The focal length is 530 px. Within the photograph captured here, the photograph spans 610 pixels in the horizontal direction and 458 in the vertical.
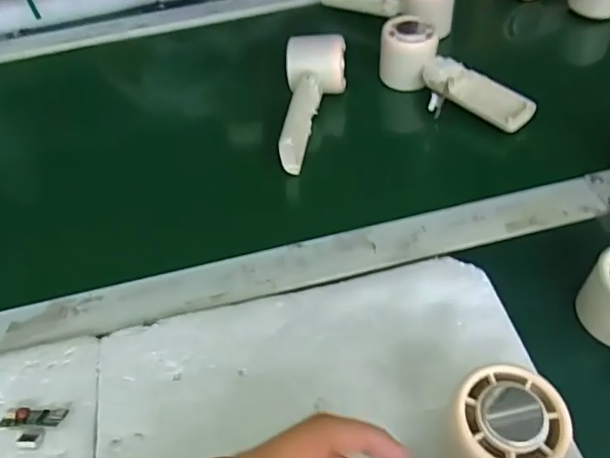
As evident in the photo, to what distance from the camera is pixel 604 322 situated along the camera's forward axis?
1.101 ft

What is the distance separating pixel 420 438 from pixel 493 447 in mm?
57

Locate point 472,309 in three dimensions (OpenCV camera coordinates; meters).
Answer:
(0.113, 0.054, 0.357)

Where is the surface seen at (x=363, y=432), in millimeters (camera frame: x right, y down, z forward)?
(26, 90, 234)

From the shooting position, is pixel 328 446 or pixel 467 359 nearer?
pixel 328 446

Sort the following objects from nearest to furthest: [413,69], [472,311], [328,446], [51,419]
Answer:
1. [328,446]
2. [51,419]
3. [472,311]
4. [413,69]

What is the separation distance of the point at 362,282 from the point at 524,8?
475mm

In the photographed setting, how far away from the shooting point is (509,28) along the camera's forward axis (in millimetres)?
672

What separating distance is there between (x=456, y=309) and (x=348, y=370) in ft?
0.28

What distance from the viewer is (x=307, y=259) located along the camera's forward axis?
16.20 inches

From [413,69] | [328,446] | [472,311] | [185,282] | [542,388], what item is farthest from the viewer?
[413,69]

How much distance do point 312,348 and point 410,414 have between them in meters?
0.07

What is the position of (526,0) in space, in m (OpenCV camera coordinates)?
(0.271, -0.280, 0.646)

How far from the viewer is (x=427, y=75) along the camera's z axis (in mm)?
514

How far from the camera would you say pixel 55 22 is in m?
0.70

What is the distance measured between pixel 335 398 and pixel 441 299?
0.10m

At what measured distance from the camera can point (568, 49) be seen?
2.129 feet

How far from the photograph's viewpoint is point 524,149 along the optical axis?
1.618ft

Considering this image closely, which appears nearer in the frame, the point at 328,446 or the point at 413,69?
the point at 328,446

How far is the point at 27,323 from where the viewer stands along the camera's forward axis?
38.9 cm

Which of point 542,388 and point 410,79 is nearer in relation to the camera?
point 542,388

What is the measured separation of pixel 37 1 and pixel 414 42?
50.2cm

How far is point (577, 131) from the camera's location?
2.213ft
